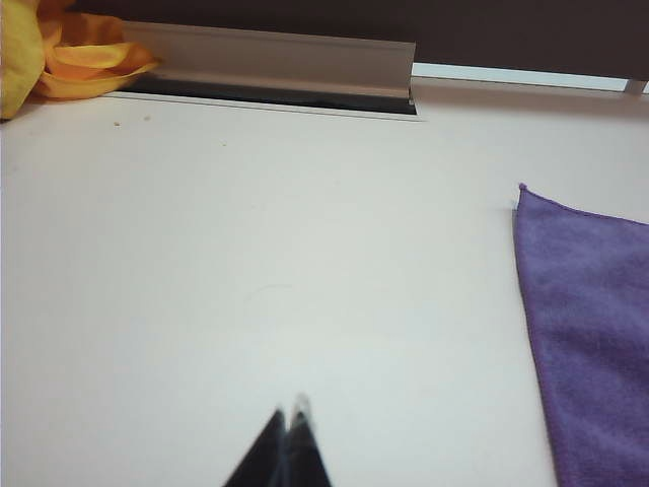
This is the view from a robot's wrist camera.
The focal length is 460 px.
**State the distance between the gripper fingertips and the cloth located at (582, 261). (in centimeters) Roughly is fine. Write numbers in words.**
Thirty centimetres.

